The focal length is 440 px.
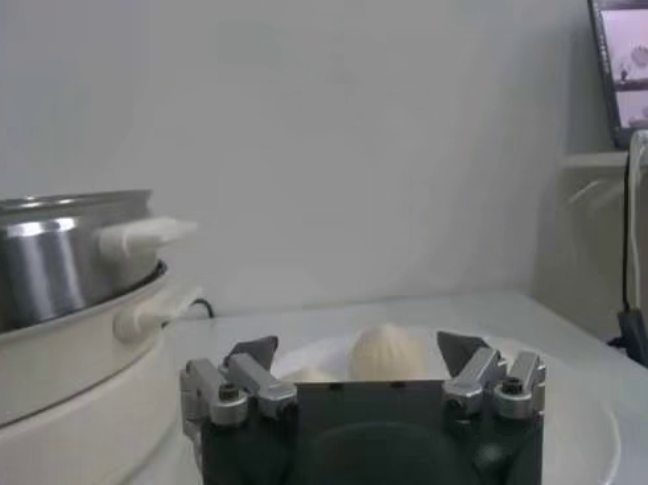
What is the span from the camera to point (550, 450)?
32.1cm

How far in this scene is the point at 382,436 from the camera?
5.06 inches

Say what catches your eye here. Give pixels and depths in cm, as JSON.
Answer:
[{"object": "plate", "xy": [582, 409], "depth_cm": 34.5}]

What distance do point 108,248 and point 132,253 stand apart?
0.058 feet

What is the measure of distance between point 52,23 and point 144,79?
5.40 inches

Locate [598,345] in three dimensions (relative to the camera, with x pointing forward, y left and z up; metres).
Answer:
(0.501, -0.331, -0.125)

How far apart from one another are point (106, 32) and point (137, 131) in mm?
139

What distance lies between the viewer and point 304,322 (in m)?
0.67

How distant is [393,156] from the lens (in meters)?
0.70

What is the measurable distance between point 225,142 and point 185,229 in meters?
0.34

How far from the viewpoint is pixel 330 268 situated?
719mm

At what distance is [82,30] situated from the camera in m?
0.63

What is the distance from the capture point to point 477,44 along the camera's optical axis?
68.2cm

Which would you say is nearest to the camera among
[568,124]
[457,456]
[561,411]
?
[457,456]

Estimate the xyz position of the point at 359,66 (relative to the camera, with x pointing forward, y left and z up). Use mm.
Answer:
(672, -56, 271)

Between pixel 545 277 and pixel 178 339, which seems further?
pixel 545 277

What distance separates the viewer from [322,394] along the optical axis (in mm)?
156
